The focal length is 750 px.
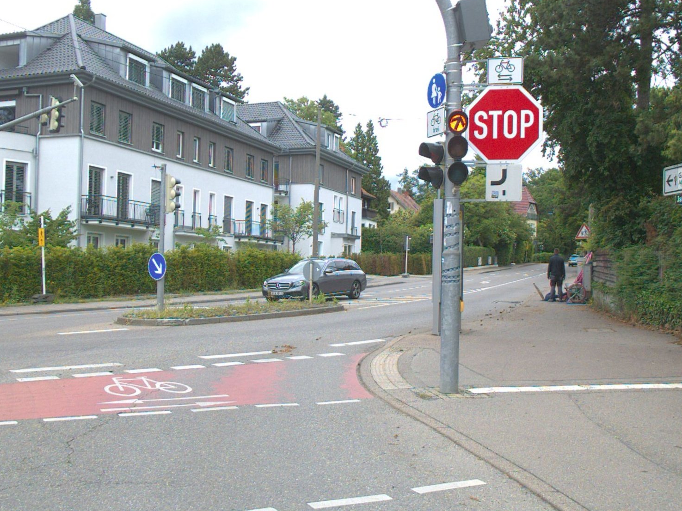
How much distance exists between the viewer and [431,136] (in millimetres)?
9083

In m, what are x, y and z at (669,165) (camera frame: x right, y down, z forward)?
(7.17, -1.87, 16.44)

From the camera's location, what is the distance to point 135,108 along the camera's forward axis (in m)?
38.8

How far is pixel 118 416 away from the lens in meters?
7.19

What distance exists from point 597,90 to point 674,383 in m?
11.9

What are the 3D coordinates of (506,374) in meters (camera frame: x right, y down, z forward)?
(2.26, 1.54, 10.25)

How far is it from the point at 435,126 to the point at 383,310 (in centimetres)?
1379

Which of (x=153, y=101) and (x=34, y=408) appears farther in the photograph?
(x=153, y=101)

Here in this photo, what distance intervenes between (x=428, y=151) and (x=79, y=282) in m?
22.1

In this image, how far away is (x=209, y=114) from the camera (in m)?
47.4

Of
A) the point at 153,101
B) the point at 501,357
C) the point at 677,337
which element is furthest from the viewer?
the point at 153,101

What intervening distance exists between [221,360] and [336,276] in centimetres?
1556

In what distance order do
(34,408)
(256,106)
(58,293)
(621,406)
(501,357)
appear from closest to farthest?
(34,408)
(621,406)
(501,357)
(58,293)
(256,106)

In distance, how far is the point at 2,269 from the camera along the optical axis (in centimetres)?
2615

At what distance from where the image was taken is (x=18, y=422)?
686 centimetres

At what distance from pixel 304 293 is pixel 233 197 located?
2453cm

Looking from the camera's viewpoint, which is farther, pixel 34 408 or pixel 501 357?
pixel 501 357

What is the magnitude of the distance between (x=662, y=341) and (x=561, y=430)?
779 centimetres

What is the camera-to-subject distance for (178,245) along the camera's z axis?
36926 millimetres

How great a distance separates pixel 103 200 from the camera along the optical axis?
120 feet

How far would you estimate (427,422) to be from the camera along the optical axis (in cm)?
733

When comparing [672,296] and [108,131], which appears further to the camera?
[108,131]

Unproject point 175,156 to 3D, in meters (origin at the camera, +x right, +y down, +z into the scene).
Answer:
(-9.44, -5.39, 42.35)
